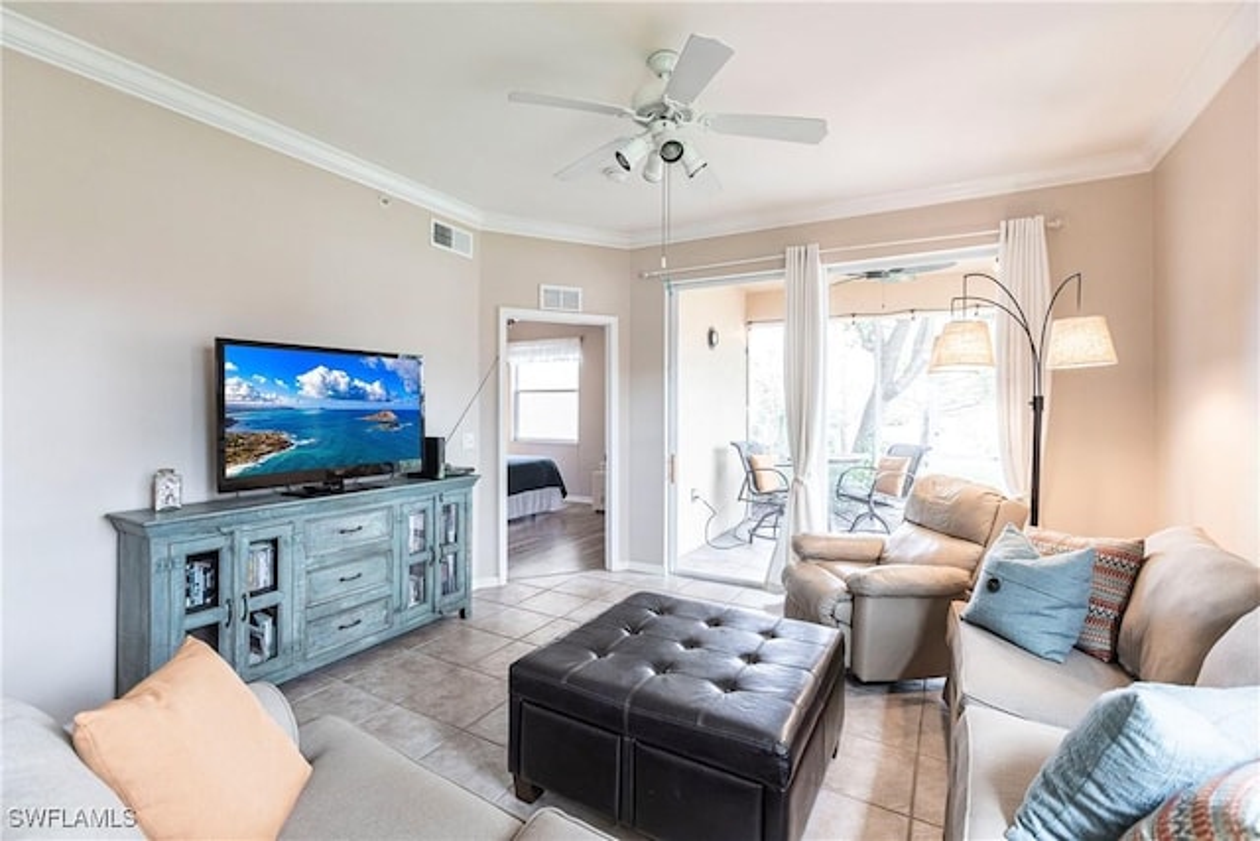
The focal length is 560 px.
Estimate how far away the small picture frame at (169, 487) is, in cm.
253.7
